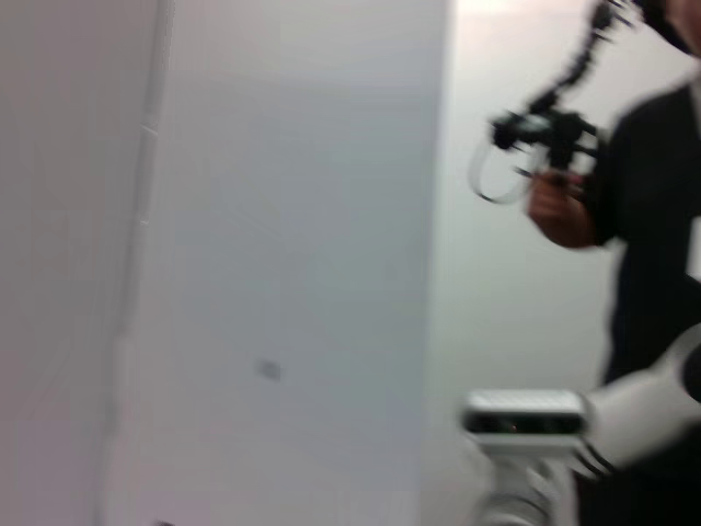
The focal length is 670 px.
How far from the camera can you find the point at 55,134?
71.6 cm

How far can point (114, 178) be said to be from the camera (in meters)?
0.83

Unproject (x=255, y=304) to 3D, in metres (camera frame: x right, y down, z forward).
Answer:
(-0.122, 0.053, 0.929)

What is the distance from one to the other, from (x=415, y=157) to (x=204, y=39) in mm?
370

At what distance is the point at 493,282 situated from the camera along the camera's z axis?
1.88 m

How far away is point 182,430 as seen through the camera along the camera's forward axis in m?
0.93

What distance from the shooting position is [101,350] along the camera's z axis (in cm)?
81.6

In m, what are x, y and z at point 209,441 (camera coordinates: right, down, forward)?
(-0.183, 0.240, 0.919)

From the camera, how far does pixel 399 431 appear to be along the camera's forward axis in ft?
2.88

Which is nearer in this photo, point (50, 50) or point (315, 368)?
point (50, 50)

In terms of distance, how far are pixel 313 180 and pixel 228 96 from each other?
0.604 ft

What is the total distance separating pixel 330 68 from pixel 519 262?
1083 millimetres

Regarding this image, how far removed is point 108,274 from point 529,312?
1317 mm

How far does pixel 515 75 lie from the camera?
71.49 inches

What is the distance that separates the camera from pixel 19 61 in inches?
25.82

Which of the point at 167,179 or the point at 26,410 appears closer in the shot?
the point at 26,410

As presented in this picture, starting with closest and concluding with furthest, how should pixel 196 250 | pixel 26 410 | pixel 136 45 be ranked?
1. pixel 26 410
2. pixel 136 45
3. pixel 196 250

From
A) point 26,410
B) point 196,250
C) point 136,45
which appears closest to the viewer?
point 26,410

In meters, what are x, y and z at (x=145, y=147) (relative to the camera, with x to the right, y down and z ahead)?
(-0.259, -0.155, 0.878)

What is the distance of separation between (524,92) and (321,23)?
0.98 metres

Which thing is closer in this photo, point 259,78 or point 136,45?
point 136,45

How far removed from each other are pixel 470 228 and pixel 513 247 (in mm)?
129

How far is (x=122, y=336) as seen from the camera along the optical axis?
2.808ft
